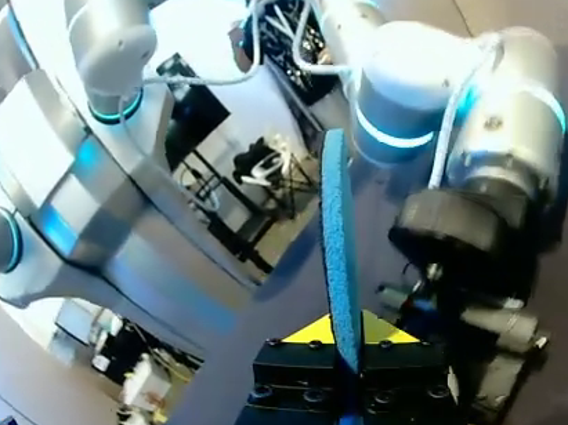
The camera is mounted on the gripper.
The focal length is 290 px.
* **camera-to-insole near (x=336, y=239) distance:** 8.3 centimetres
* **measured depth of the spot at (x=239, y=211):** 288.6 centimetres
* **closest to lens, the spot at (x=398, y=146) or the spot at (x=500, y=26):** the spot at (x=398, y=146)
